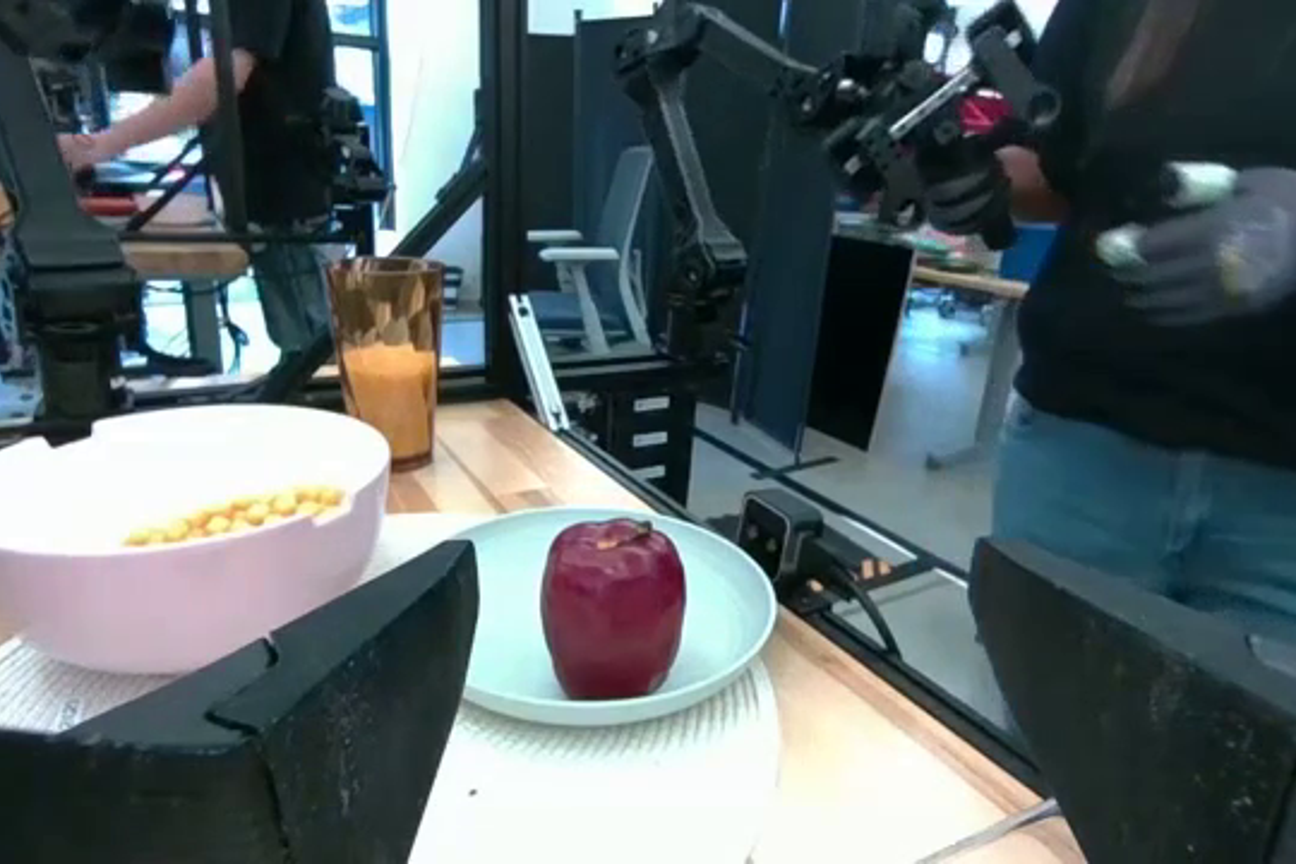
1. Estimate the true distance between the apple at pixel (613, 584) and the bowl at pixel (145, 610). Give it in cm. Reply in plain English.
The 3D distance between the apple at pixel (613, 584) and the bowl at pixel (145, 610) comes to 18.9 cm.
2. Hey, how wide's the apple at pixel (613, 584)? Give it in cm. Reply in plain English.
Edge to edge, the apple at pixel (613, 584) spans 6.1 cm.
